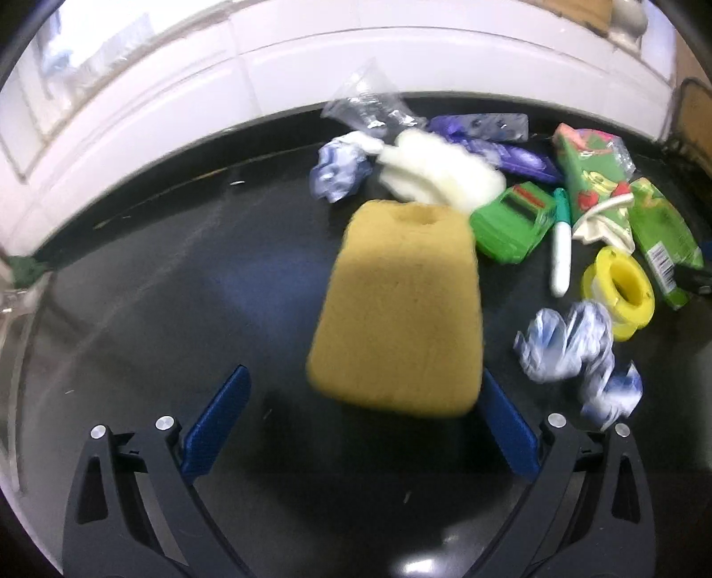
How far away from the viewer does the black counter at column 155, row 311 sit? Use centimetres. Reply in plain English.
Answer:
I'd say 15.9 centimeters.
Looking at this photo, what's the depth of the yellow sponge at column 395, row 306? Use centimetres. Reply in plain English.
Answer:
Roughly 10.6 centimeters.
At what distance from the camera does the surface at column 381, row 351 appear? Use centimetres. Reply in plain English.
Answer:
Looks like 9.7 centimeters.
